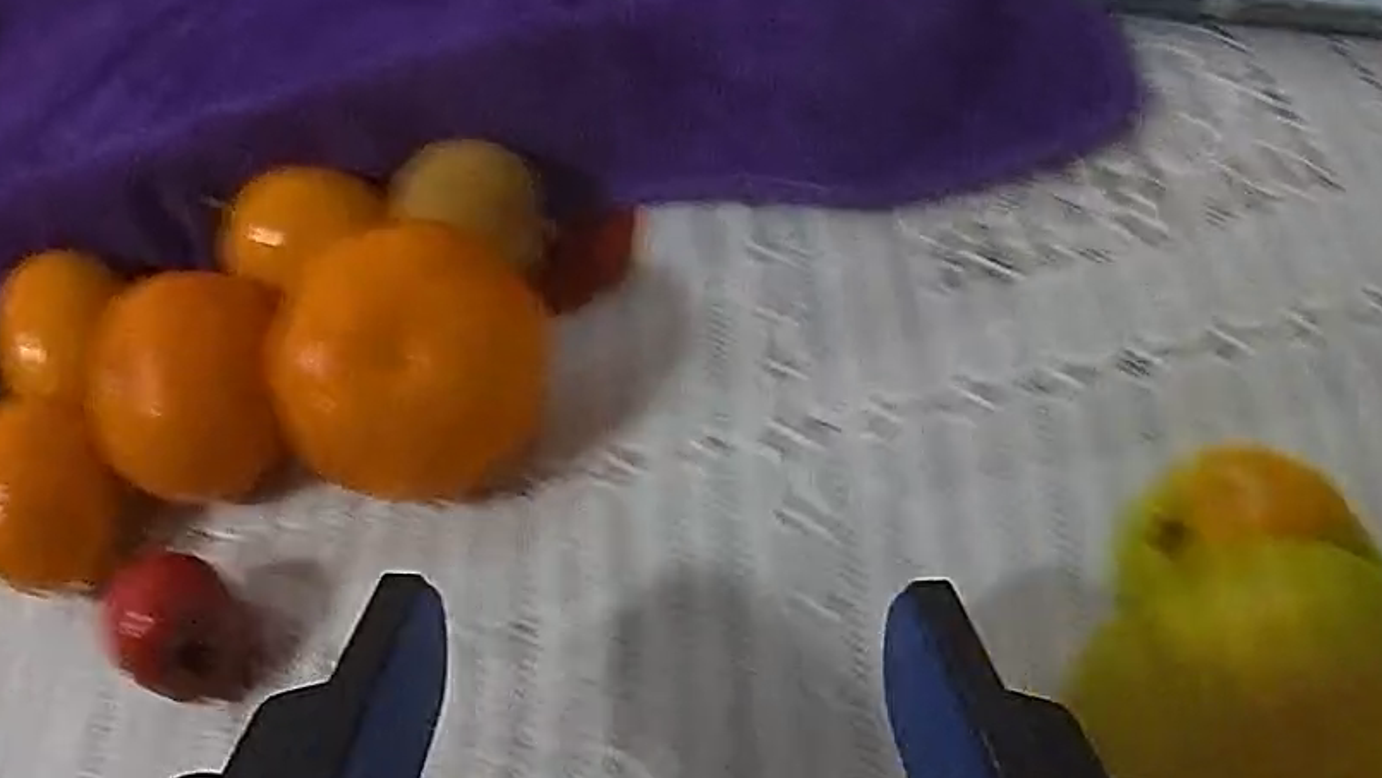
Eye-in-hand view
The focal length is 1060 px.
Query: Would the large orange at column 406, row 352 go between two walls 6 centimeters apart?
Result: Yes
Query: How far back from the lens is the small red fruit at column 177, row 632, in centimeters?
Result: Approx. 14.4 centimeters
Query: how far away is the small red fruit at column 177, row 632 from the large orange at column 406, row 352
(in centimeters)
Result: Approx. 5.7 centimeters
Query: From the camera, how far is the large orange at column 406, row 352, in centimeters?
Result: Approx. 14.8 centimeters
